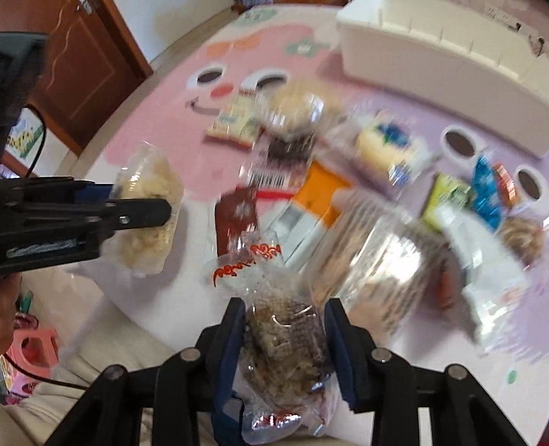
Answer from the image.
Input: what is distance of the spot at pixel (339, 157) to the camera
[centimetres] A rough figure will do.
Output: 24 centimetres
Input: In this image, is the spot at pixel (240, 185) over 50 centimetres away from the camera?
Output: no
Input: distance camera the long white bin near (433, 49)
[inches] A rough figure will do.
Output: 7 inches
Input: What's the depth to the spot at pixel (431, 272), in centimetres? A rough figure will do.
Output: 15 centimetres
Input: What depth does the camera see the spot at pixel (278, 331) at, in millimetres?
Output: 104 millimetres
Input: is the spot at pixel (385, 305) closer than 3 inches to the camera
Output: no
